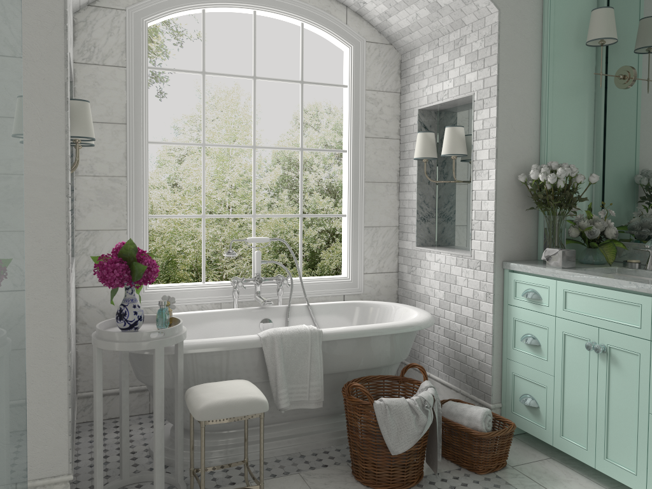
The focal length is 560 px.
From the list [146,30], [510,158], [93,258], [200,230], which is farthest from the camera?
[200,230]

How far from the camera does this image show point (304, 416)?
3490 mm

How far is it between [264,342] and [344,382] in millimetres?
670

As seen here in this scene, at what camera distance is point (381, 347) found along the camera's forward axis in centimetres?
354

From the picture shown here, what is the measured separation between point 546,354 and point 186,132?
7.06m

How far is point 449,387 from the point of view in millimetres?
4122

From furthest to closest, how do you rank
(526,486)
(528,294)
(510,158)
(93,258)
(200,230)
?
(200,230), (510,158), (528,294), (526,486), (93,258)

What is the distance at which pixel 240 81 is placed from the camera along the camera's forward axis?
933 cm

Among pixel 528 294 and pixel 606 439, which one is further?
pixel 528 294

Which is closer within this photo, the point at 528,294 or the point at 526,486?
the point at 526,486

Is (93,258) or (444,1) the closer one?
(93,258)

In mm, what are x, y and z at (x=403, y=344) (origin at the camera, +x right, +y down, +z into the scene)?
(504, 802, 3649)

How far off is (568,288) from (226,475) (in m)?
2.18

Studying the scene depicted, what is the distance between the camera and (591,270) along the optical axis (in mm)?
3353

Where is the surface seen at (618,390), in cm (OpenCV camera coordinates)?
(149, 87, 288)

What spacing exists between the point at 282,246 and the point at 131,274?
6988mm

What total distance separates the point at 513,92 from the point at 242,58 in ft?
21.4

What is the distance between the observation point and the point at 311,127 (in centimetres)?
985

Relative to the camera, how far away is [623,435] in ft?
9.37

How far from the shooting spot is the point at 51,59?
8.55 feet

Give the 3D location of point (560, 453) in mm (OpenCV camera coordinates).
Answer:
(1432, 1417, 3442)

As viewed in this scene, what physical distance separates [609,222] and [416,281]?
152 centimetres

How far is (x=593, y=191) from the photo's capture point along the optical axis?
387 centimetres
